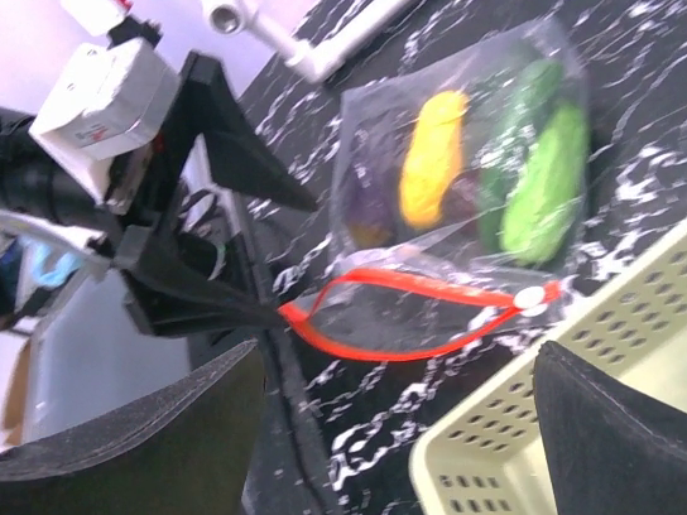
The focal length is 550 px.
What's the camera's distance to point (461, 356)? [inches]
15.6 inches, roughly.

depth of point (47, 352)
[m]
1.039 metres from the camera.

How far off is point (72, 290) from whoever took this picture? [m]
Its depth is about 1.063 metres.

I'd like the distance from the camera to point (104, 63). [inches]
Roughly 9.3 inches from the viewpoint.

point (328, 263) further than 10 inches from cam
yes

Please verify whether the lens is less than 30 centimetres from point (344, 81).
no

